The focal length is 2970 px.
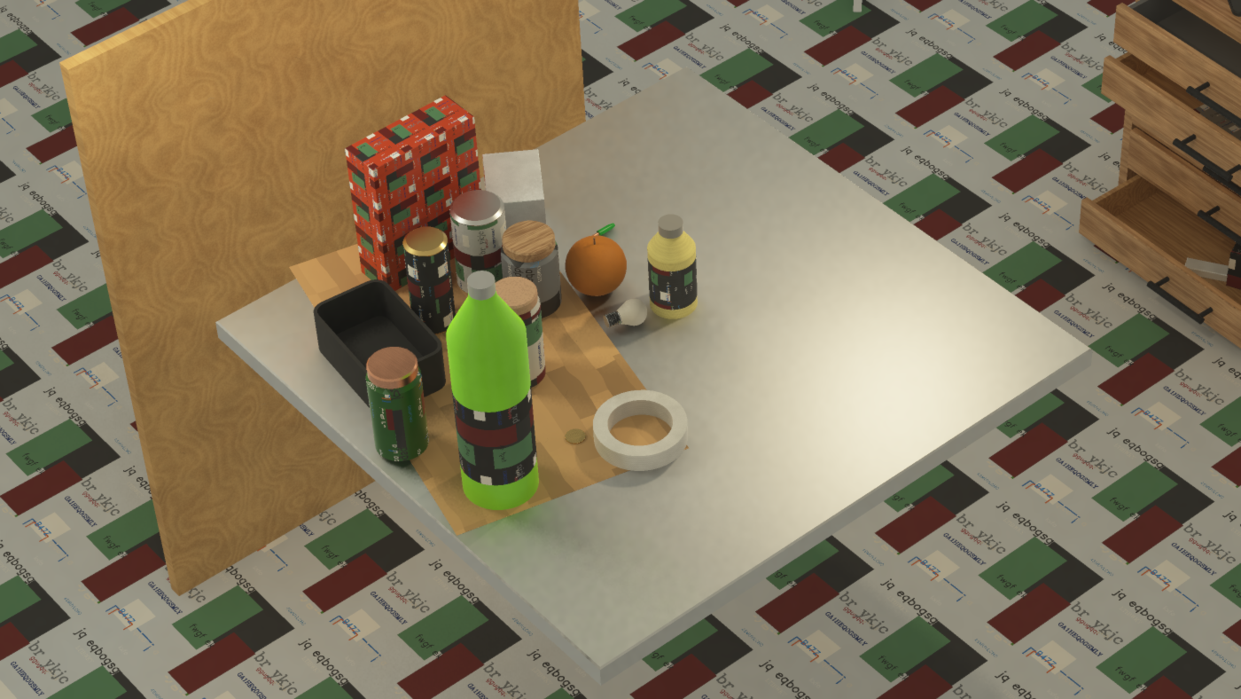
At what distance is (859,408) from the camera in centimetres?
347.2

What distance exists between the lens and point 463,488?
3.399 metres

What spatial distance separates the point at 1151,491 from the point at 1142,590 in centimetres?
19.6

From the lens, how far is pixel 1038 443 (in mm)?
4395

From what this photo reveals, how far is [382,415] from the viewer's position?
3385 mm

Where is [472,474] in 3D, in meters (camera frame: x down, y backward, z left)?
(0.141, -3.349, 0.168)

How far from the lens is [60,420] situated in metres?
4.518

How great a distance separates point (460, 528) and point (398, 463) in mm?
131

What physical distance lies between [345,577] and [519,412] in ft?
3.416

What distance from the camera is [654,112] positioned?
12.779 ft

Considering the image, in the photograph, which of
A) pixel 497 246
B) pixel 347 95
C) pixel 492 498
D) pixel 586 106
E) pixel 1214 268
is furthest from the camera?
pixel 586 106

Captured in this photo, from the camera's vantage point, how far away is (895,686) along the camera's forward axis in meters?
4.064

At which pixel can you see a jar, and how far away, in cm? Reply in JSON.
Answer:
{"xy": [396, 404], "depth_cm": 336.8}

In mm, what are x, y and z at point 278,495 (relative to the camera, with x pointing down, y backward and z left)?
(210, -4269, 492)

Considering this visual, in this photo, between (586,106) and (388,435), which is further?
(586,106)

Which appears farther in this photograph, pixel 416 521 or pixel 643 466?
pixel 416 521

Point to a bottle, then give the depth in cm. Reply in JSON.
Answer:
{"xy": [492, 398], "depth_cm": 325.5}

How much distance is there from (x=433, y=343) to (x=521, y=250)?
15.4cm

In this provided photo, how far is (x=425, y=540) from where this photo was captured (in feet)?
14.115
